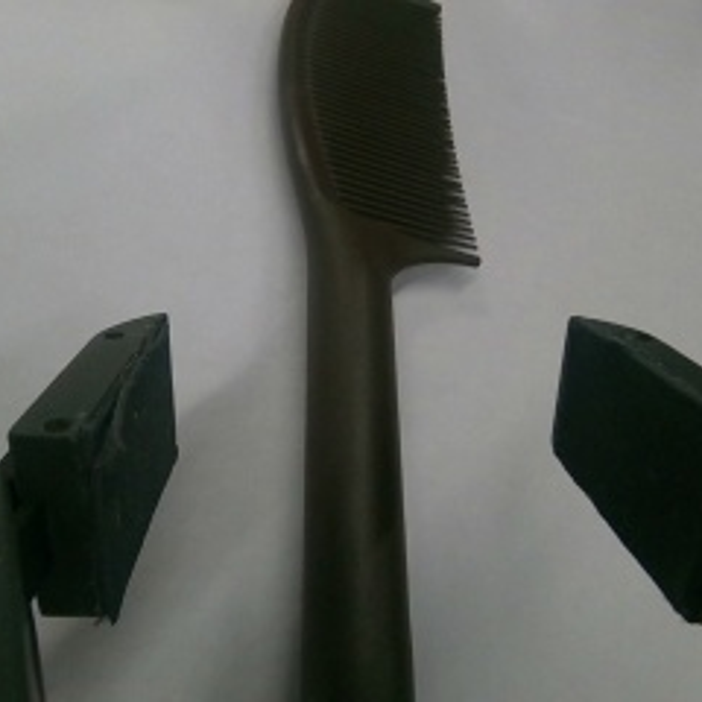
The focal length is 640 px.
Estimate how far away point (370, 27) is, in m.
0.184
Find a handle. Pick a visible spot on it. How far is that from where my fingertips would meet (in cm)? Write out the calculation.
Where the fingertips would meet: pixel (359, 387), depth ≈ 11.2 cm
Handle: pixel (355, 609), depth ≈ 10.6 cm
Forward = object depth − fingertip depth = 10.6 − 11.2 = -0.6 cm
Right of the fingertips ≈ -0.1 cm
Down from the fingertips ≈ 3.7 cm
Distance = √(forward² + right² + down²) = √((-0.6)² + (-0.1)² + 3.7²) = 3.7 cm
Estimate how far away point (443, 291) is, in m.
0.162
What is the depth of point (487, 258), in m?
0.171
